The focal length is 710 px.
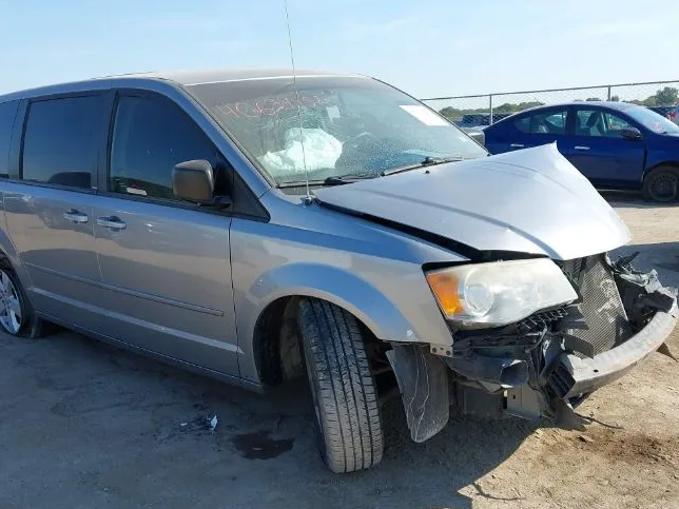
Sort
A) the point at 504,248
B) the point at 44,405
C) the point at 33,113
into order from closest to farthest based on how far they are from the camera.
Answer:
the point at 504,248 → the point at 44,405 → the point at 33,113

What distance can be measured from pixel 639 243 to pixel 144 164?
19.4ft

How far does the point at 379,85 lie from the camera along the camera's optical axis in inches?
181

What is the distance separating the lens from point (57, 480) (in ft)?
10.9

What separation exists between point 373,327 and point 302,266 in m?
0.46

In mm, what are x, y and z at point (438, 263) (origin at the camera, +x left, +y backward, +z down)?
(-383, -2770, 38)

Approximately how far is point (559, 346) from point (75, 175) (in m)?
3.12

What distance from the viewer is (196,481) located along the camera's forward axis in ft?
10.7

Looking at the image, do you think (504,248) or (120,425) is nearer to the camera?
(504,248)

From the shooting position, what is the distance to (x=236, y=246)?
3.38 metres

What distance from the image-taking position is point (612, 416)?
3.64 meters

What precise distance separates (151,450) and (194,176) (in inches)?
56.3

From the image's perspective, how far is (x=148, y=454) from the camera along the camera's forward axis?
353 centimetres

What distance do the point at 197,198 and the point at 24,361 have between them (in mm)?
2505

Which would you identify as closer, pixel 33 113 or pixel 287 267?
pixel 287 267

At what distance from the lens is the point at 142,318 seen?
4.05 m

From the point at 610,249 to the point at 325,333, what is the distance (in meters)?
1.29

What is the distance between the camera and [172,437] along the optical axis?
12.1ft

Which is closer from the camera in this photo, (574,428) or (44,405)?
(574,428)

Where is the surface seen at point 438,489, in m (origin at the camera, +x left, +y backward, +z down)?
(-0.43, -3.08, 1.03)

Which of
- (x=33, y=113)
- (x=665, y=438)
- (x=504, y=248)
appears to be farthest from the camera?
(x=33, y=113)

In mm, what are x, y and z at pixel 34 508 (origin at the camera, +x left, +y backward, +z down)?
(1370, -3104, 1140)

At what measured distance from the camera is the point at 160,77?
13.2ft
